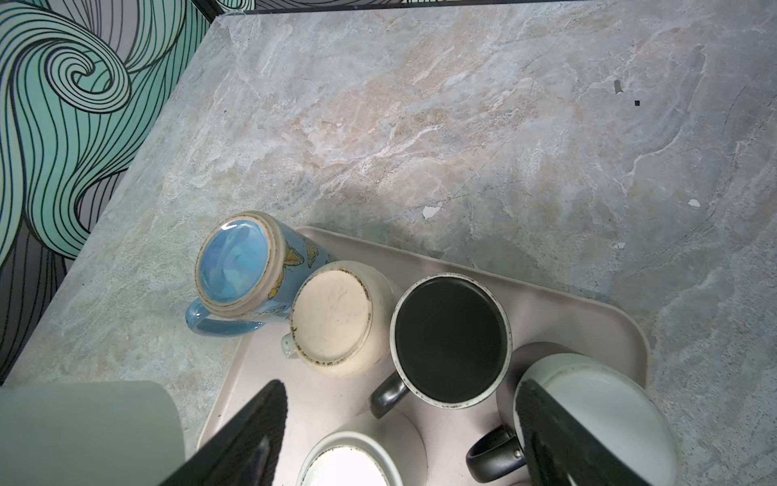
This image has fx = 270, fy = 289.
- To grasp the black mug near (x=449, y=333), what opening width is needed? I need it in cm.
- about 7.6 cm
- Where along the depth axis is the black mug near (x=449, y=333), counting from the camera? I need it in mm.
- about 181 mm
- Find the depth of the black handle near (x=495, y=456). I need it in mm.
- about 181 mm
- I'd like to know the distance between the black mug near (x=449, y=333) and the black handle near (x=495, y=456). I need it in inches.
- about 3.2 in
